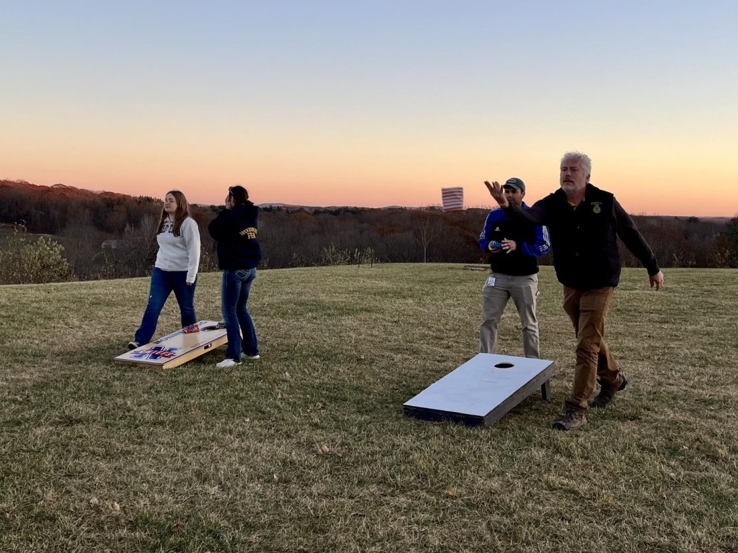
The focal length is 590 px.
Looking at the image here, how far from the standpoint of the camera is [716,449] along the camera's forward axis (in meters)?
4.14

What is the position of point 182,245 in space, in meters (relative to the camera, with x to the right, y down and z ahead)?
(-2.19, -0.36, 6.95)

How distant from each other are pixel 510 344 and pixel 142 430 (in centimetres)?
547

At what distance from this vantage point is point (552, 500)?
3364mm

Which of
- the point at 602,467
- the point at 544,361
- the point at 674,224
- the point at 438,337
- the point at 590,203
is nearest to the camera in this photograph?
the point at 602,467

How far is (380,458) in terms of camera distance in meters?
3.98

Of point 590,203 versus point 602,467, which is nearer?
point 602,467

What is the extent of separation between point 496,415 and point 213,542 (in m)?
2.42

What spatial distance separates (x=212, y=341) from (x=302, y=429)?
267 centimetres

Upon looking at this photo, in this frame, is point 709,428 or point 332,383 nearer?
point 709,428

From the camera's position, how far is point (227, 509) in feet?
10.7

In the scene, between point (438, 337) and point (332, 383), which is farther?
point (438, 337)

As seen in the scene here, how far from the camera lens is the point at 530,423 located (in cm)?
472

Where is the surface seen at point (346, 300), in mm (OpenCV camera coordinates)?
(-467, 502, 12449)

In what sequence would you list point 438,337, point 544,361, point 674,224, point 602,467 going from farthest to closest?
point 674,224
point 438,337
point 544,361
point 602,467

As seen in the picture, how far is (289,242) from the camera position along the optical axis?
5802cm

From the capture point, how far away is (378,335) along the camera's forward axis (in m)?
8.70

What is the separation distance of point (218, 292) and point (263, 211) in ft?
201

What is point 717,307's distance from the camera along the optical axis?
11975 mm

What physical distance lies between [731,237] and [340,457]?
6303 centimetres

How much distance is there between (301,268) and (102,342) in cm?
1492

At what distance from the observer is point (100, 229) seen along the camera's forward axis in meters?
58.8

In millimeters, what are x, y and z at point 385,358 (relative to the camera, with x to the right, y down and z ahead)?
(197, 1001, 7276)
